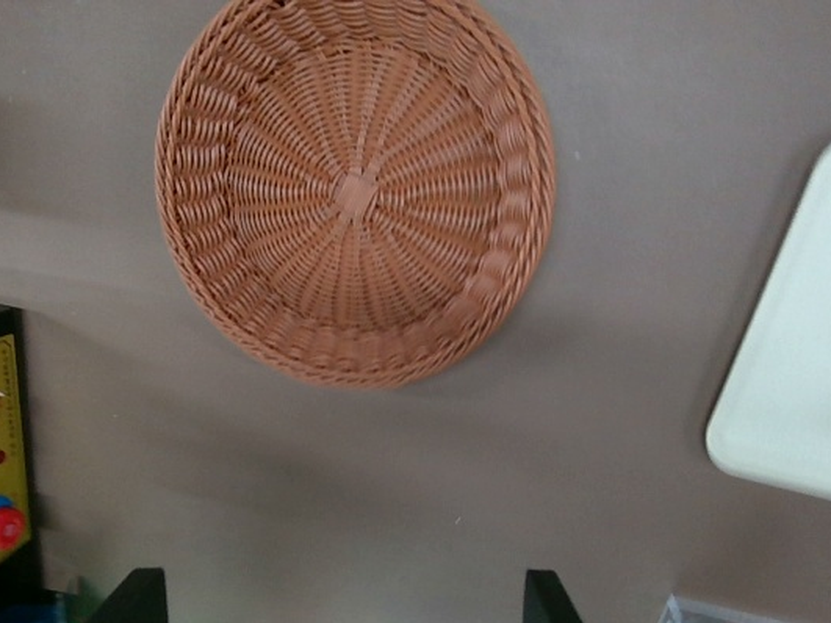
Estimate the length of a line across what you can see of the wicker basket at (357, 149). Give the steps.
Physical size ≈ 29.0 cm
Edges: (158, 194), (553, 194)
Size in the image = 553 - 158 = 395 px
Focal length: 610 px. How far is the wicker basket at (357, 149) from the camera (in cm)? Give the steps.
Distance from the camera = focal length × physical size / size in the image = 610 × 29.0 / 395 = 44.8 cm
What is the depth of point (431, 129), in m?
0.453
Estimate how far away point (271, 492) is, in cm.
59.1
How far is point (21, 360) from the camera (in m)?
0.592
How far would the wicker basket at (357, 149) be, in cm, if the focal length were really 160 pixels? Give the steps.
Distance from the camera = focal length × physical size / size in the image = 160 × 29.0 / 395 = 11.7 cm
